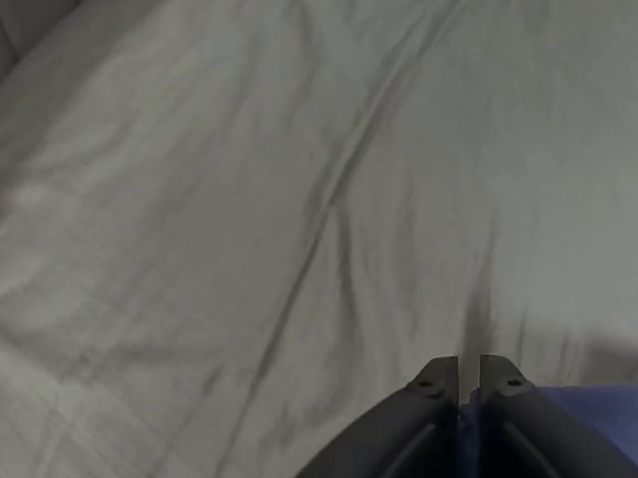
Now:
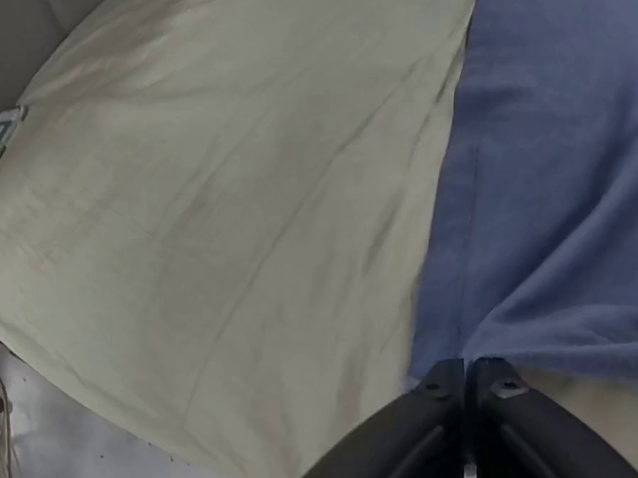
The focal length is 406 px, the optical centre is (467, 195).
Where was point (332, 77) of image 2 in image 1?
[132, 370]
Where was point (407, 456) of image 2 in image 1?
on the gripper
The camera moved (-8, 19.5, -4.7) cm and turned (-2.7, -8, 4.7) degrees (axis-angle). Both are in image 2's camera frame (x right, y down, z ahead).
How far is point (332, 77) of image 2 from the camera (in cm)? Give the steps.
Same point in image 1: (132, 370)
Lens distortion: too large to triangulate
Depth ≈ 25.8 cm
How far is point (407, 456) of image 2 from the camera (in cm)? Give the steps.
Same point in image 1: it moves with the camera, so can't triangulate
Depth ≈ 6.6 cm
